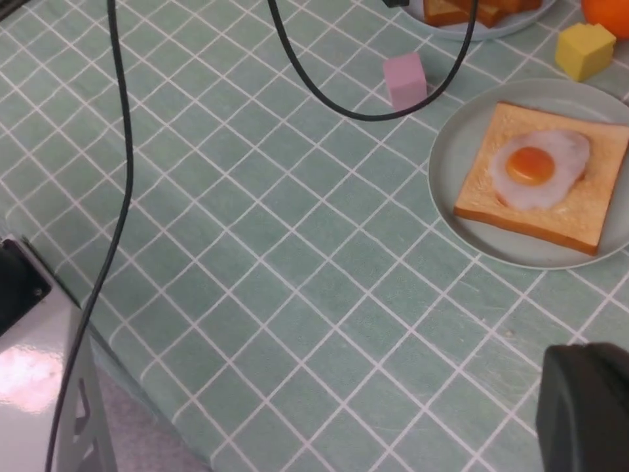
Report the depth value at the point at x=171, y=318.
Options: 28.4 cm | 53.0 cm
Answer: 53.0 cm
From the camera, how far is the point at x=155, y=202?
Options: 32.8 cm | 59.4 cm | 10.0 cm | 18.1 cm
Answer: 59.4 cm
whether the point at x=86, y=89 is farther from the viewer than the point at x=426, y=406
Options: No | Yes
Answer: Yes
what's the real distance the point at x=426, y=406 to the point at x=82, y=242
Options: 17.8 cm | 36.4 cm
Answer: 36.4 cm
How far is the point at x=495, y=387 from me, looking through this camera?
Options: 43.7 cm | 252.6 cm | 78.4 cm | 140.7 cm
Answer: 43.7 cm
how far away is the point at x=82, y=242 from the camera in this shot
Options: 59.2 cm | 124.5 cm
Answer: 59.2 cm
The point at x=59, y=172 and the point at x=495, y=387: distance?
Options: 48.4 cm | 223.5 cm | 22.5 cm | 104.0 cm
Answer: 48.4 cm
